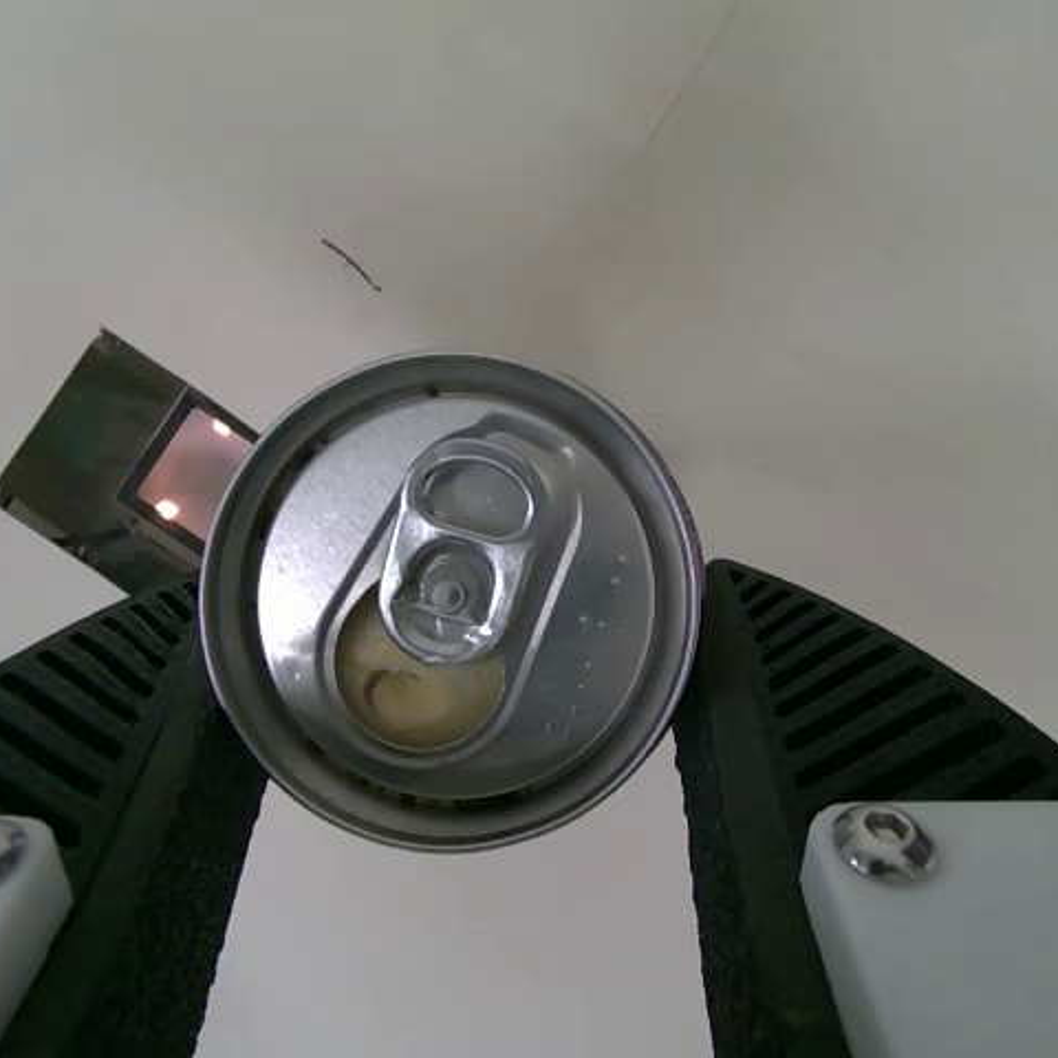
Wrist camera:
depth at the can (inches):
3.8
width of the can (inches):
2.2
